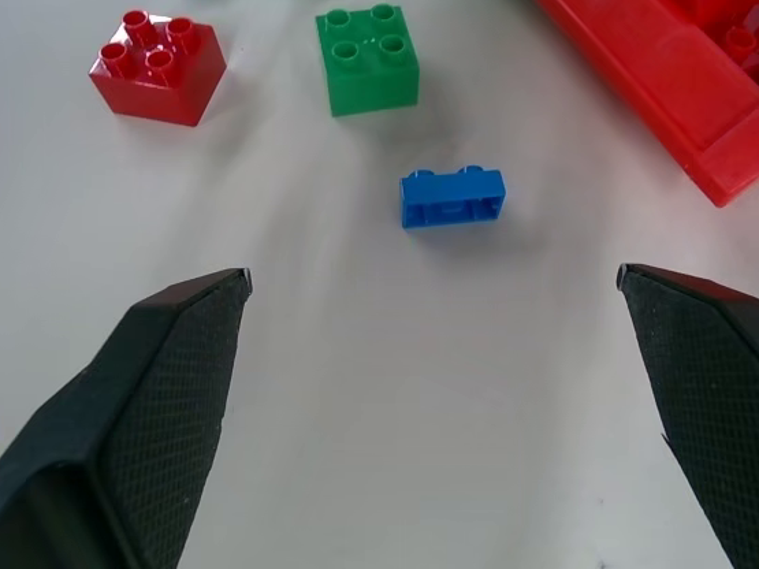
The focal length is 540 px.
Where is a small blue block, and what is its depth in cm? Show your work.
Location: (453, 196)
Edges: (400, 201), (505, 192)
Size in pixels = sqrt((505 - 400)**2 + (201 - 192)**2) = 105 px
Actual size ~ 3.3 cm
Distance = focal length * actual size / size in pixels = 540 * 3.3 / 105 = 17.0 cm
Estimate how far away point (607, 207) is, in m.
0.18
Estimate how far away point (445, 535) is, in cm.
13.7
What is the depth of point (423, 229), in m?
0.18
